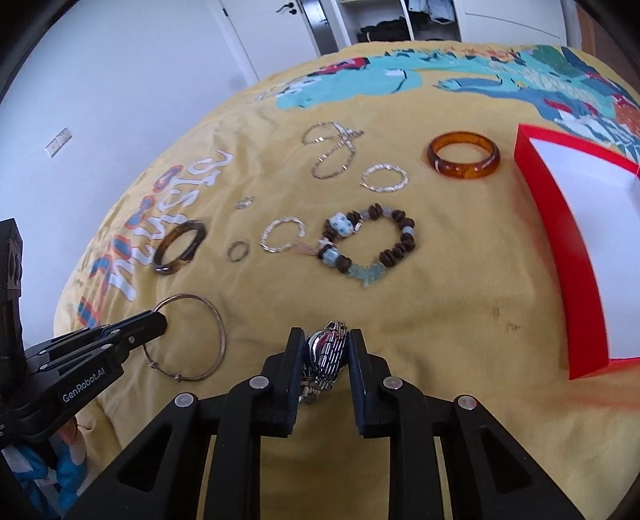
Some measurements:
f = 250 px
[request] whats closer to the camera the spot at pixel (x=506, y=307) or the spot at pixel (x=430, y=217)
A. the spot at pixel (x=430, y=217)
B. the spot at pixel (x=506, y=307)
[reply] B
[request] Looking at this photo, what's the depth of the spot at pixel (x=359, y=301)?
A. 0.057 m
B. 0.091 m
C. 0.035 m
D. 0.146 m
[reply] D
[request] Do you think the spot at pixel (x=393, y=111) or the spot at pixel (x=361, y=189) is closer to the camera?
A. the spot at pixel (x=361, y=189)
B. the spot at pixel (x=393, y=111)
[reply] A
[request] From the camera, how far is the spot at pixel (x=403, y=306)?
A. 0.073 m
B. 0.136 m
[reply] B
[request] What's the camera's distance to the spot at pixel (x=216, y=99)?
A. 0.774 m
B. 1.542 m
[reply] B
